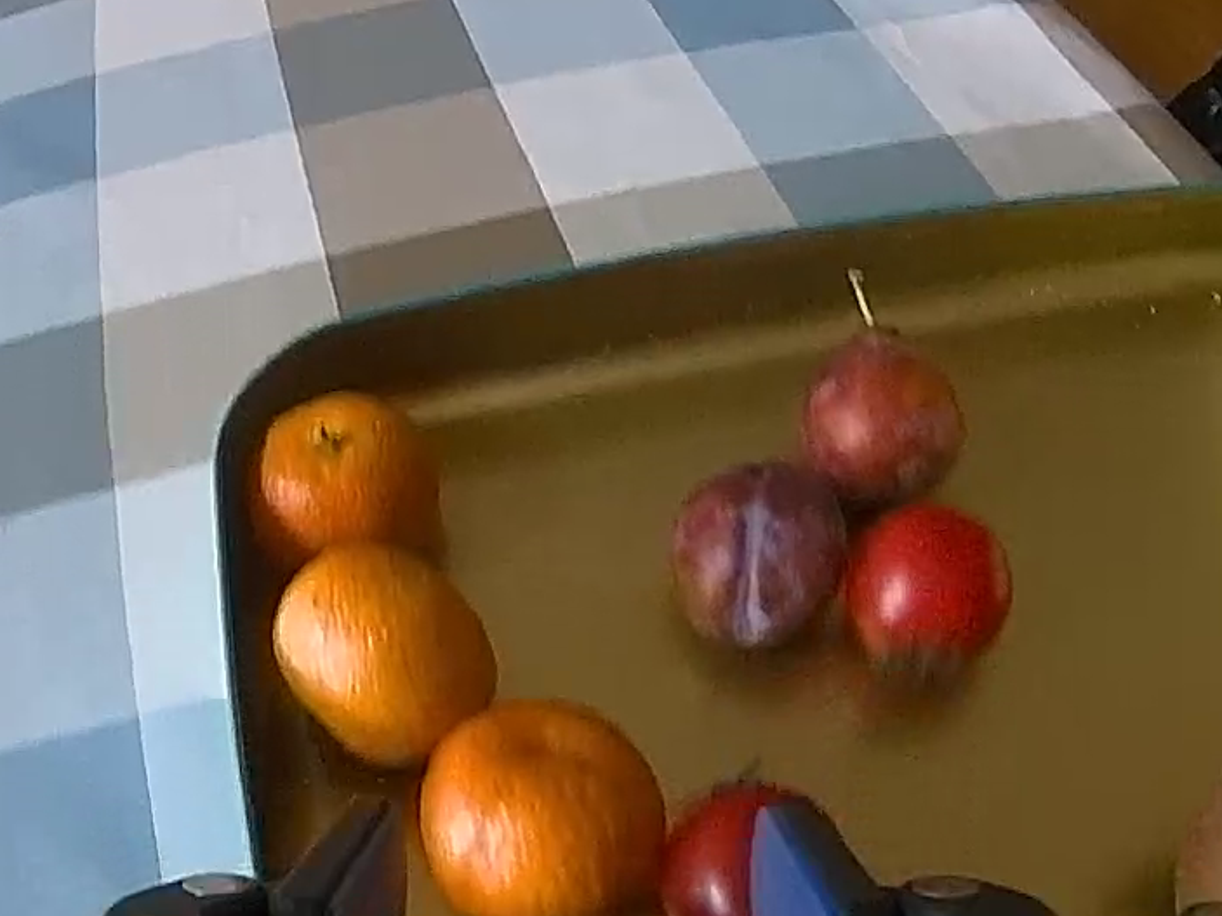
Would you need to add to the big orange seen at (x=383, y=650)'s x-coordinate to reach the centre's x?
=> yes
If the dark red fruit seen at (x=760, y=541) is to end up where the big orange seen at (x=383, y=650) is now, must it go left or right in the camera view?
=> left
